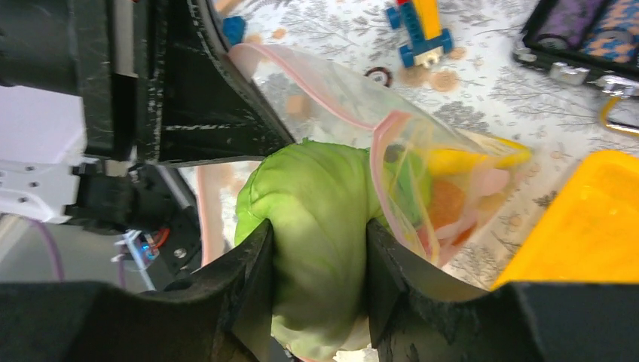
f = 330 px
Suppose the image were accidentally flipped horizontally. Would the toy brick car near (422, 26) then show up to the left or right of the large pale-green cabbage near (316, 203)?
1. left 2. right
1
Would it be correct to say the large pale-green cabbage near (316, 203) sits farther from the lens than the toy brick car near (422, 26)?
1. yes 2. no
2
Dragging both straight at the camera, does the large pale-green cabbage near (316, 203) reach it before the toy brick car near (422, 26)?
1. no 2. yes
2
Sorting the large pale-green cabbage near (316, 203) and the toy brick car near (422, 26) by pixel x in ascending order, which comes first, the large pale-green cabbage near (316, 203) or the toy brick car near (422, 26)?
1. the large pale-green cabbage 2. the toy brick car
1
